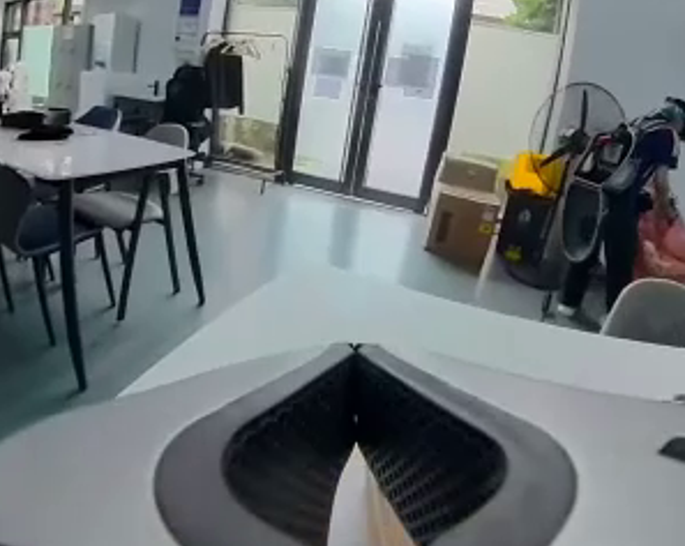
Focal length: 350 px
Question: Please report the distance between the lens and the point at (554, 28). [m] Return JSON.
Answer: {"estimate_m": 2.30}

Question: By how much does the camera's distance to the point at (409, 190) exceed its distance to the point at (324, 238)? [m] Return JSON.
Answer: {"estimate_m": 0.75}

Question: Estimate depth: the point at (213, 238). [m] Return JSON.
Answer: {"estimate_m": 2.30}

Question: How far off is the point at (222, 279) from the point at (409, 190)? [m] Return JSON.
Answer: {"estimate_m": 2.15}

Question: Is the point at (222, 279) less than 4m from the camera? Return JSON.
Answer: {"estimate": true}

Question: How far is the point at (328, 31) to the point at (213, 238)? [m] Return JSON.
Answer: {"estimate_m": 2.31}

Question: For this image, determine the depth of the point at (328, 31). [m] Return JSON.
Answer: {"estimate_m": 2.85}

